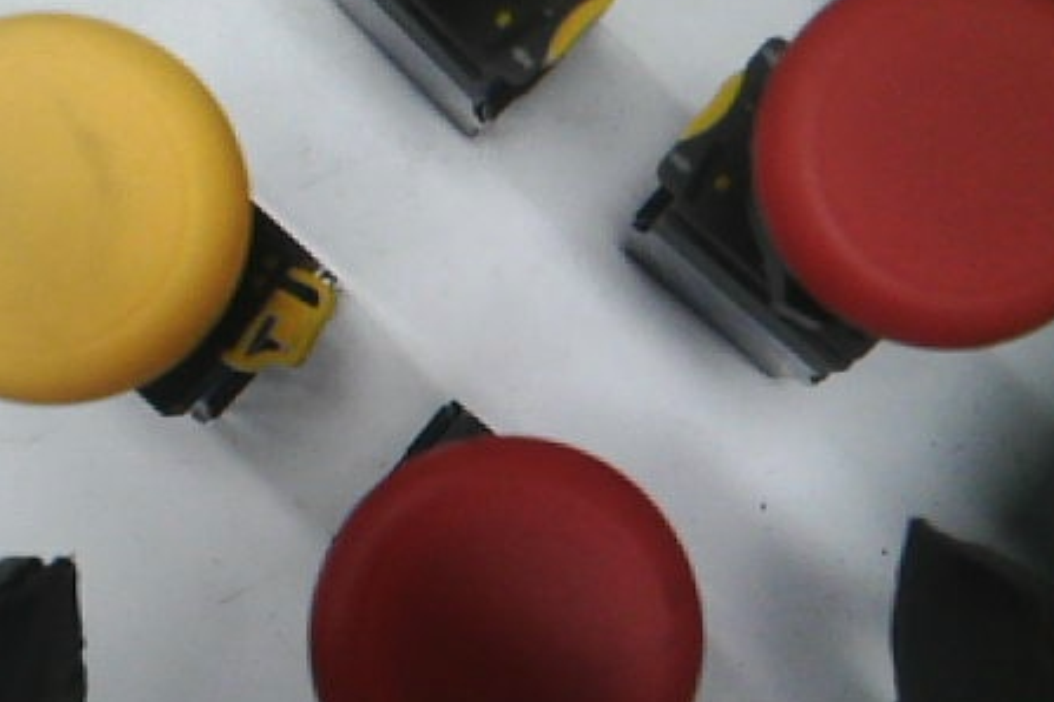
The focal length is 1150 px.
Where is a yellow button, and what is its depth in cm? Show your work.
Position in the image: (53, 189)
Opposite edges: (50, 15), (50, 401)
Apparent size = 401 - 15 = 386 px
Real size: about 3.8 cm
Depth = focal length * real size / apparent size = 1150 * 3.8 / 386 = 11.3 cm
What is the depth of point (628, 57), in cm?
18.9
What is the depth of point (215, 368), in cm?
15.4
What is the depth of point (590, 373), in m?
0.187
